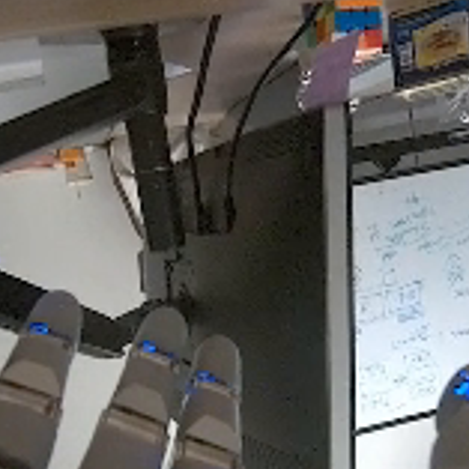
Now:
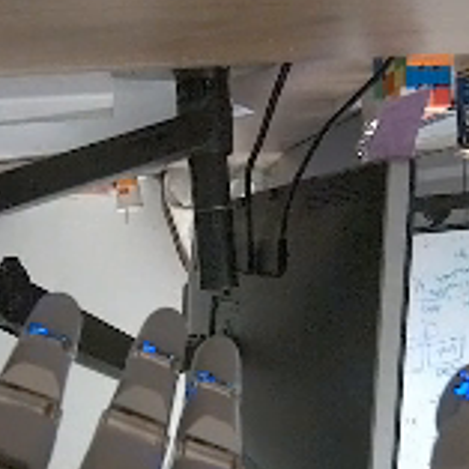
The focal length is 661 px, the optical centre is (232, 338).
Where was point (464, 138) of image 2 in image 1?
[400, 80]
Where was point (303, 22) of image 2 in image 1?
out of view
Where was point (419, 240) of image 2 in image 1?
[370, 188]
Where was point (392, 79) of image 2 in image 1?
[323, 25]
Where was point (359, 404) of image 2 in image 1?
[315, 350]
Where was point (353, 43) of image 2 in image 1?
out of view
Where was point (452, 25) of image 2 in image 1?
out of view
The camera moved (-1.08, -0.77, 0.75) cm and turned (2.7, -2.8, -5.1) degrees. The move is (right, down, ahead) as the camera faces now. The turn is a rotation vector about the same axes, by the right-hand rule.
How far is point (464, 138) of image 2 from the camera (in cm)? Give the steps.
Same point in image 1: (400, 80)
Lens distortion: small, but non-square pixels can throw off triangulation
Depth by eye: about 75.7 cm
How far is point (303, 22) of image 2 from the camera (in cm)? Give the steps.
Same point in image 1: out of view, so can't triangulate
Depth by eye: about 44.0 cm
